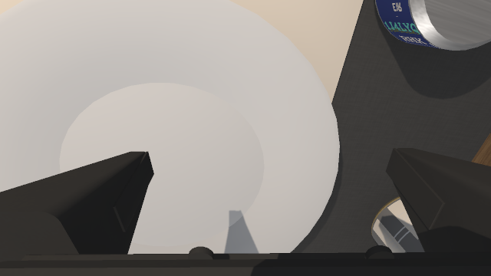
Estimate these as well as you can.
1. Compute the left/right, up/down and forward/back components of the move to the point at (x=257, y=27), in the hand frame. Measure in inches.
0.1 to the left, 1.6 up and 2.4 forward
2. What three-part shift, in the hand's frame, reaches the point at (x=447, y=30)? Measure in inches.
3.7 to the right, 1.5 up and 2.4 forward
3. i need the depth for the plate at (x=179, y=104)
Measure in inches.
6.1
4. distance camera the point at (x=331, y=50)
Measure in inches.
6.3
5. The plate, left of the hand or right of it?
left
